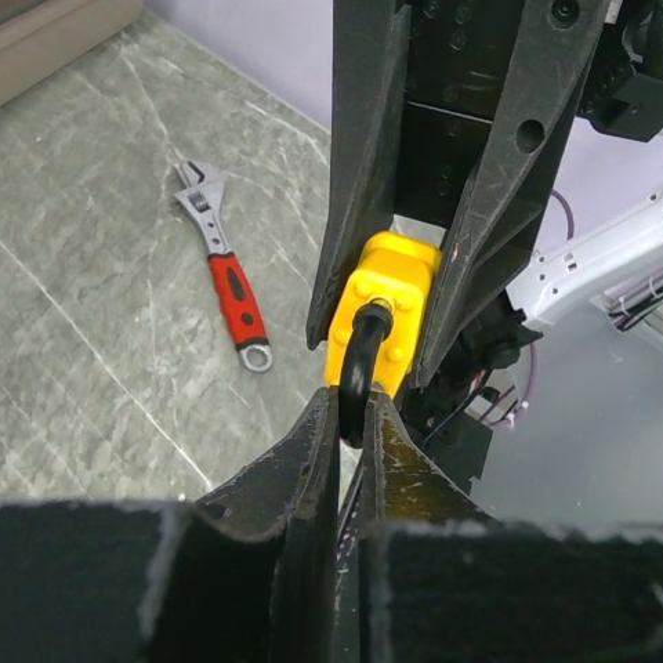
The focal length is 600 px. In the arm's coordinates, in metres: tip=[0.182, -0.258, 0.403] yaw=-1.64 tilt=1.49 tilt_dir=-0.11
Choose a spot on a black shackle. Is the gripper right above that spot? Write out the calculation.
Black shackle: at (363, 362)
Where the gripper would land: (136, 617)
Error right in the image ≈ -0.003 m
Error up in the image ≈ 0.008 m
Image right, in the arm's axes = (cos(yaw), sin(yaw)) = (cos(-1.64), sin(-1.64)) = (-0.069, -0.998)
Image up, in the arm's axes = (-sin(yaw), cos(yaw)) = (0.998, -0.069)
Move = error right × image right + error up × image up = -0.003 × (-0.069, -0.998) + 0.008 × (0.998, -0.069) = (0.008, 0.002) m
Goal = tip + move = (0.182, -0.258) + (0.008, 0.002) = (0.190, -0.256) m
Length of the move = √(0.008² + 0.002²) = 0.008 m
Lined up (within 0.02 m)? 0.008 < 0.02, so yes
